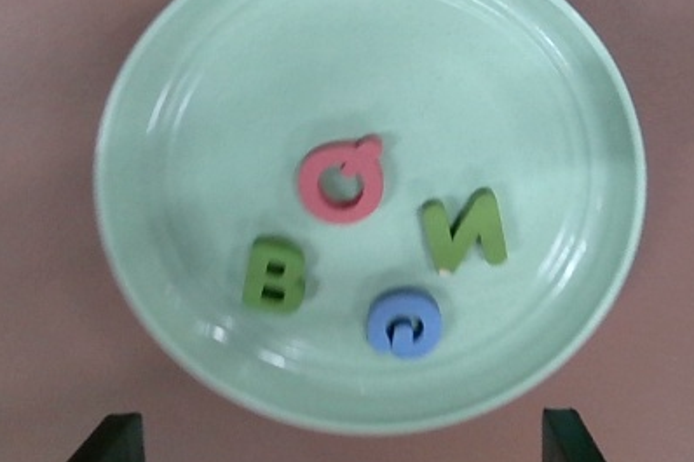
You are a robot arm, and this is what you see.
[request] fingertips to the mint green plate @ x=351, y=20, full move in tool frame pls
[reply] 0.1 cm to the left, 10.6 cm up, 8.6 cm forward
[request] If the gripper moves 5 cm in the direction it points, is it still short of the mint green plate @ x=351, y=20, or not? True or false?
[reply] true
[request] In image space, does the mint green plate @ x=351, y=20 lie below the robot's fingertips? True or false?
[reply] false
